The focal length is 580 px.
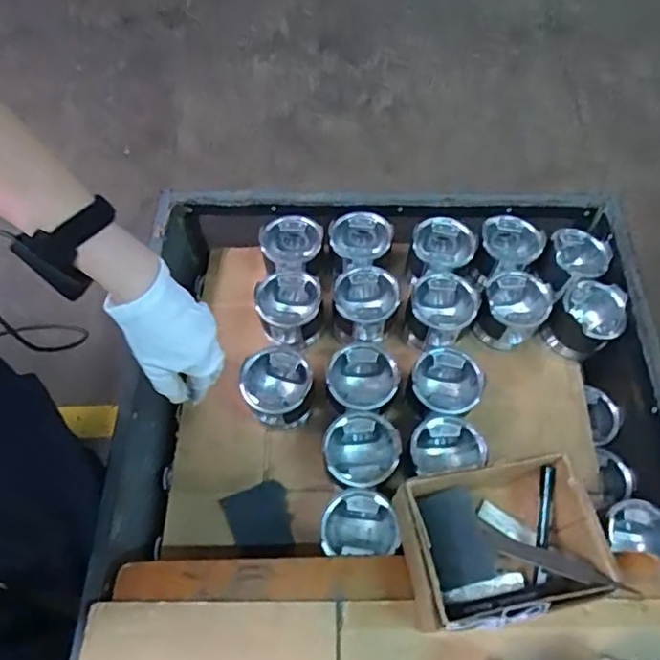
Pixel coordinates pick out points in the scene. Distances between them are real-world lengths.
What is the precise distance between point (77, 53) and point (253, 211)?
1539 millimetres

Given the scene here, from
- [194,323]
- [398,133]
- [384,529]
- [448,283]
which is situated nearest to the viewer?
[194,323]

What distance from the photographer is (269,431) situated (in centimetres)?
85.0

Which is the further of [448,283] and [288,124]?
[288,124]

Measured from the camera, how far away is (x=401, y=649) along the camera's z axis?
0.631 metres

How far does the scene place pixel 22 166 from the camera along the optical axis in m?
0.445

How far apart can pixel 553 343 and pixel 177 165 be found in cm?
151.9

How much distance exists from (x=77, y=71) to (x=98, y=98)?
131mm

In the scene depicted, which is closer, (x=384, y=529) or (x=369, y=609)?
(x=369, y=609)

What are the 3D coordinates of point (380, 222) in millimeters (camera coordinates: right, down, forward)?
(80, -171, 921)

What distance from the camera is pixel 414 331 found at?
2.861 feet

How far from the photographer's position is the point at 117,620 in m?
0.639

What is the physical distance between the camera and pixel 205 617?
64.4 centimetres

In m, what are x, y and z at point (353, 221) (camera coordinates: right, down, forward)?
(0.038, -0.174, 0.927)

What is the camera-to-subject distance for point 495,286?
881 mm

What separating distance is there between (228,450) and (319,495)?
0.491 feet

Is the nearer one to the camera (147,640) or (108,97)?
(147,640)

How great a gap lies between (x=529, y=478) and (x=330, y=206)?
1.650ft

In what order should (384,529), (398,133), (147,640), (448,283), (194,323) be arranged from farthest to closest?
(398,133) → (448,283) → (384,529) → (147,640) → (194,323)

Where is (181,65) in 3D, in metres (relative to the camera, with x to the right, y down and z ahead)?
(-0.502, -0.894, 1.954)

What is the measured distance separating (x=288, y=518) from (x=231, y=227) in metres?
0.473

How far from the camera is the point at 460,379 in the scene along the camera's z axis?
0.837 metres

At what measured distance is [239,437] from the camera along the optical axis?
849 millimetres
